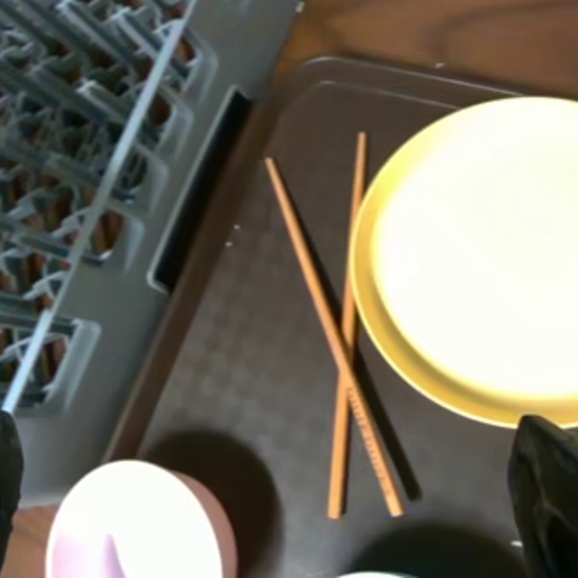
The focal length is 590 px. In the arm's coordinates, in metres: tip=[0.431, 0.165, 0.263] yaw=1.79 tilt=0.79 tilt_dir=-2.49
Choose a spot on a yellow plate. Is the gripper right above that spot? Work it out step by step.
Yellow plate: pixel (537, 261)
Spot straight below the gripper: (441, 432)
Error right in the picture ≈ 0.060 m
Error up in the picture ≈ 0.093 m
Picture right, in the arm's axes = (cos(yaw), sin(yaw)) = (cos(1.79), sin(1.79)) = (-0.217, 0.976)
Picture up, in the arm's axes = (-sin(yaw), cos(yaw)) = (-0.976, -0.217)
Move = error right × picture right + error up × picture up = 0.060 × (-0.217, 0.976) + 0.093 × (-0.976, -0.217) = (-0.104, 0.038) m
Target = tip + move = (0.431, 0.165) + (-0.104, 0.038) = (0.327, 0.203) m
Length of the move = √((-0.104)² + 0.038²) = 0.111 m
Lined up (within 0.02 m)? 0.111 ≥ 0.02, so no
